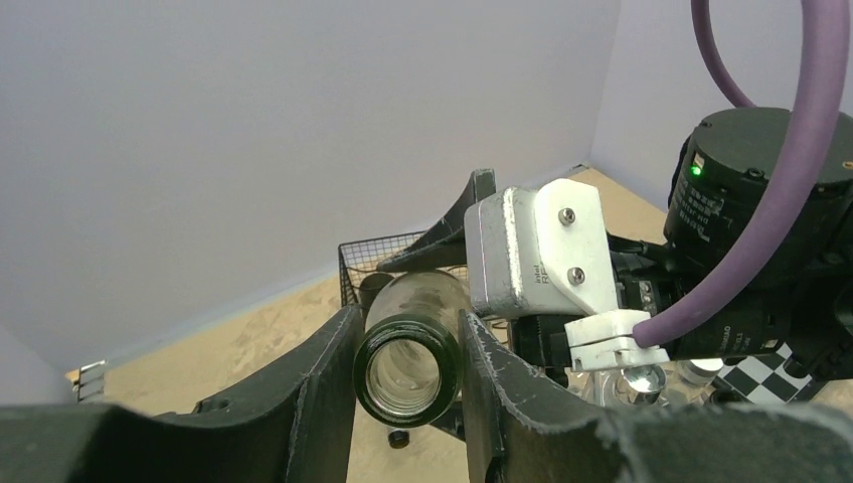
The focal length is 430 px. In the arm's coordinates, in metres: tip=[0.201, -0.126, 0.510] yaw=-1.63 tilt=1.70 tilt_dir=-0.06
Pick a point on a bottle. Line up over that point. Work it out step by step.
Bottle: at (406, 367)
Where the gripper would land: (410, 316)
Error right in the image ~ 0.001 m
Error up in the image ~ -0.024 m
Image right, in the arm's axes = (cos(yaw), sin(yaw)) = (cos(-1.63), sin(-1.63)) = (-0.059, -0.998)
Image up, in the arm's axes = (-sin(yaw), cos(yaw)) = (0.998, -0.059)
Move = error right * image right + error up * image up = 0.001 * (-0.059, -0.998) + (-0.024) * (0.998, -0.059) = (-0.024, 0.000) m
Target = tip + move = (0.201, -0.126) + (-0.024, 0.000) = (0.177, -0.126) m
Distance to move = sqrt((-0.024)**2 + 0.000**2) = 0.024 m
Already lined up (within 0.02 m)? 0.024 >= 0.02, so no
